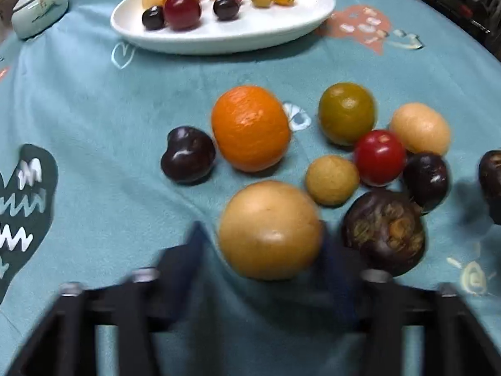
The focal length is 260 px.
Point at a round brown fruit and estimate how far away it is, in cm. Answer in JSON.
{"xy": [269, 235], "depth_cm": 9.4}
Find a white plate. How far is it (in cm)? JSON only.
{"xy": [281, 28], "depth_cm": 18.3}
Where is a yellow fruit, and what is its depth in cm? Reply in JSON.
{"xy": [332, 179], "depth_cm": 12.3}
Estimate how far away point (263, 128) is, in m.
0.123
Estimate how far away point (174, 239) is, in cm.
12.0
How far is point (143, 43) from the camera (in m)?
0.187
